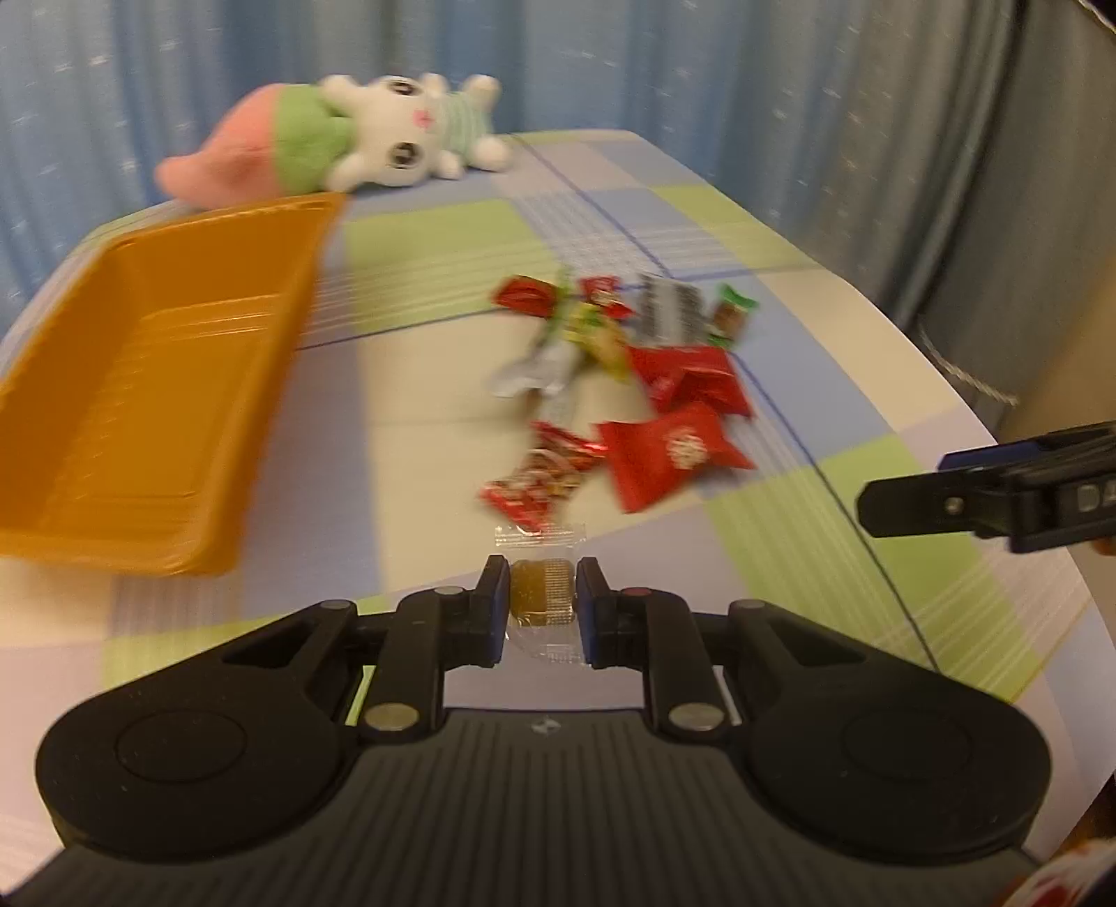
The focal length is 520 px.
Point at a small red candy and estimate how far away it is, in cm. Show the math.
Pixel: (656, 455)
Edges: (611, 470), (723, 434)
Span in pixels = sqrt((723 - 611)^2 + (470 - 434)^2) = 118 px
Actual span ≈ 5.5 cm
Distance from the camera = focal length * actual span / span in pixels = 520 * 5.5 / 118 = 24.2 cm
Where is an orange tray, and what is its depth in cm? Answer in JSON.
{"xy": [137, 407], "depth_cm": 25.5}
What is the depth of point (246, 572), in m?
0.198
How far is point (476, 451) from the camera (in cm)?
24.8
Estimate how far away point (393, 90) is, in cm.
39.5
